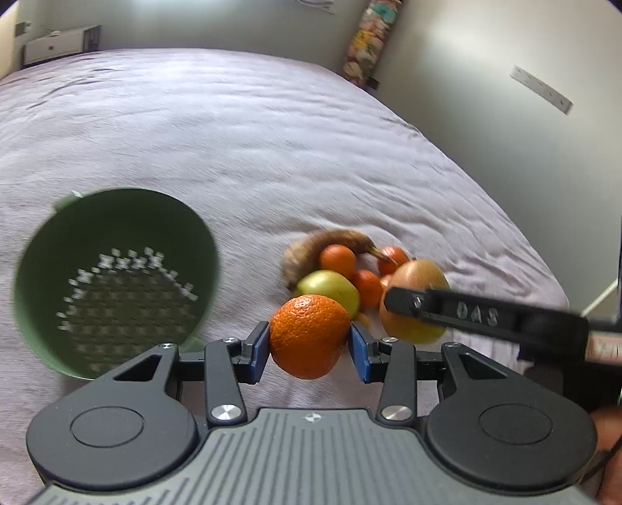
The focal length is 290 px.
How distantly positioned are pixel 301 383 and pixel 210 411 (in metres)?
0.224

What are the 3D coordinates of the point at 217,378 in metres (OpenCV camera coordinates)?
(-0.028, 0.035, 0.078)

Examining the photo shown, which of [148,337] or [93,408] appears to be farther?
[148,337]

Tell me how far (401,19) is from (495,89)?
3.747 feet

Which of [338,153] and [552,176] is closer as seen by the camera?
[338,153]

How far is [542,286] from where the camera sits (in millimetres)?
578

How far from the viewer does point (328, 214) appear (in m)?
0.456

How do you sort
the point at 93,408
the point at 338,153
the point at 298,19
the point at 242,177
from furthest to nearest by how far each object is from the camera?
1. the point at 298,19
2. the point at 338,153
3. the point at 242,177
4. the point at 93,408

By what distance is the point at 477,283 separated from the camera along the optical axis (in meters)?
0.470

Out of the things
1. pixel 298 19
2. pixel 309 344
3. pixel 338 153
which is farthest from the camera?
pixel 298 19

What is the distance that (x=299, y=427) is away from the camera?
5.6cm

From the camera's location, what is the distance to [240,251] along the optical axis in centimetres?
35.5

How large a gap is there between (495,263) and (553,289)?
28.0 centimetres

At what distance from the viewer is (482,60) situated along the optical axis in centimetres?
132.2

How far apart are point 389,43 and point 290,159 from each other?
2317 mm

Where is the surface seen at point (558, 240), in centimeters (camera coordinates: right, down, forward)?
(135.0, -10.8, 116.6)

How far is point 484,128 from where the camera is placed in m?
1.470

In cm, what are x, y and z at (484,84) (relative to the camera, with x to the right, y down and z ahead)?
(111.0, -113.0, 137.0)

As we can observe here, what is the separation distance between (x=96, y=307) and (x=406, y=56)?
2550 mm

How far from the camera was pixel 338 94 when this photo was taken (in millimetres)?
1050

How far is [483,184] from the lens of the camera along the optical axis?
5.154ft

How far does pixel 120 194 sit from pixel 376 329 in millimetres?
327
